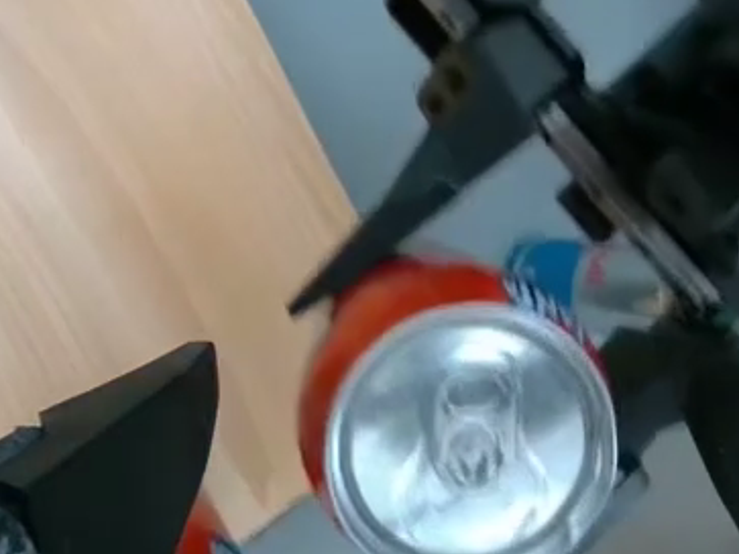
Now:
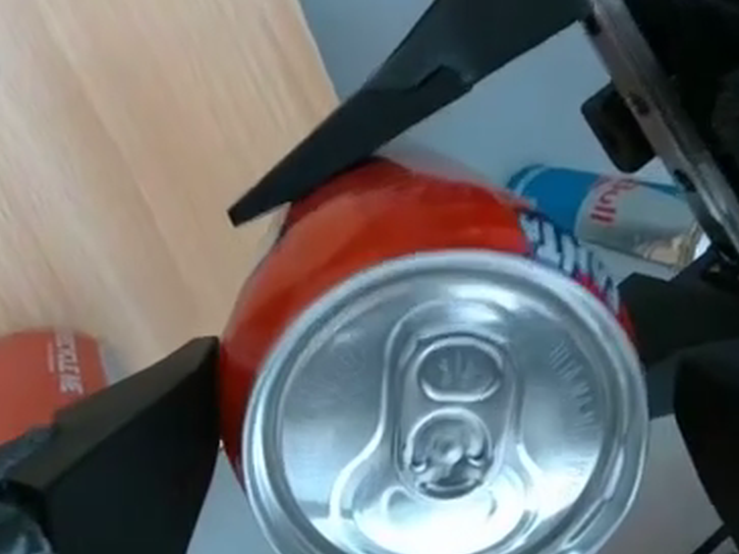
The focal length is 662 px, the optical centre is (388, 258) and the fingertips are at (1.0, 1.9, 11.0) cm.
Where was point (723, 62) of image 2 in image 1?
[647, 155]
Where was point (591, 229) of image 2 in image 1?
[587, 290]
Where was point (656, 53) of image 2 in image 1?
[600, 152]
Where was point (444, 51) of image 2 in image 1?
[437, 170]
